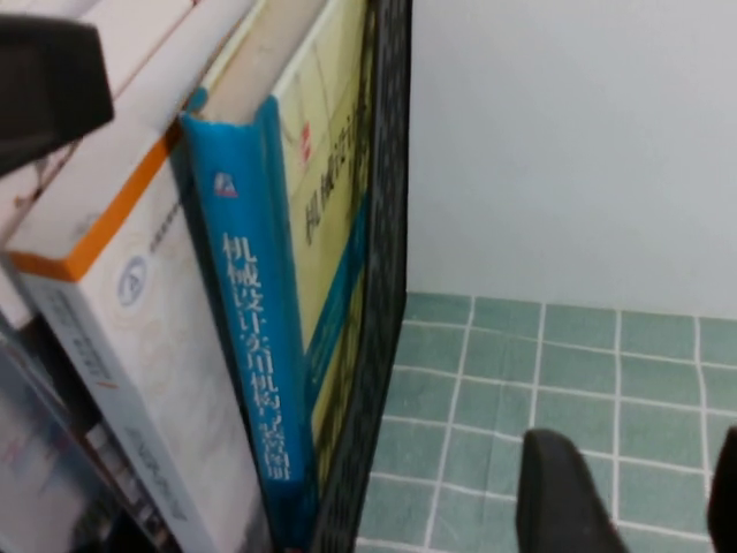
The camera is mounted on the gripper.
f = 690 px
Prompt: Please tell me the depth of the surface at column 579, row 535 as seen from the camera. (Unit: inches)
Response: The surface at column 579, row 535 sits about 3.2 in away.

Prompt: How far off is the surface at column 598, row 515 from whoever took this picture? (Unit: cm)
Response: About 8.6 cm.

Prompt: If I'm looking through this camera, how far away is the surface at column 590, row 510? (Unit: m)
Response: About 0.086 m from the camera.

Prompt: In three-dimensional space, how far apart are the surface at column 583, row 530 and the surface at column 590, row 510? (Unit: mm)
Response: Somewhere around 5 mm.

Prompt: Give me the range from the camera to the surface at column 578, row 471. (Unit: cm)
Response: 9.7 cm or so.

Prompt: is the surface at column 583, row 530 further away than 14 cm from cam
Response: No.

